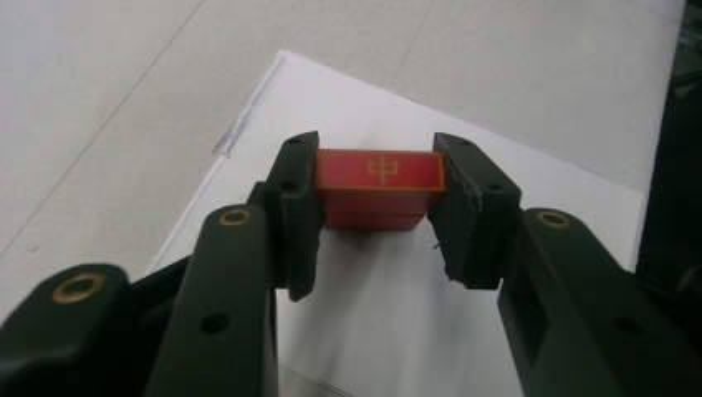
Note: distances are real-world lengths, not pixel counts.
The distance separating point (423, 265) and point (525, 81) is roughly 92 mm.
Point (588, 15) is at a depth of 165 mm.
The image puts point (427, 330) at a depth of 117 mm.
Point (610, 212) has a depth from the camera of 133 mm.
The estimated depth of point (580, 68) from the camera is 155 mm.
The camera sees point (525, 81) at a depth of 151 mm.
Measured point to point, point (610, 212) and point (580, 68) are 66 mm apart.
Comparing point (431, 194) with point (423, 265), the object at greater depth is point (423, 265).
